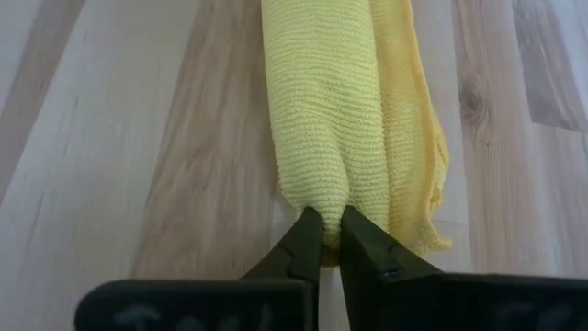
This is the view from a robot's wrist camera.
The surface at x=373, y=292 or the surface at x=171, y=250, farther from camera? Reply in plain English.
It would be the surface at x=171, y=250.
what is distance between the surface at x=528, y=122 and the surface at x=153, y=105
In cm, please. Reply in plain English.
Roughly 16.4 centimeters.
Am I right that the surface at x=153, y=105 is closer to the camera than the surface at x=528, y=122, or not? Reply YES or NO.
YES
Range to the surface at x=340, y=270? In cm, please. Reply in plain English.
Looks like 10.0 centimeters.
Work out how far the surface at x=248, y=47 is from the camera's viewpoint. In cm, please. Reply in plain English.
About 11.8 centimeters.
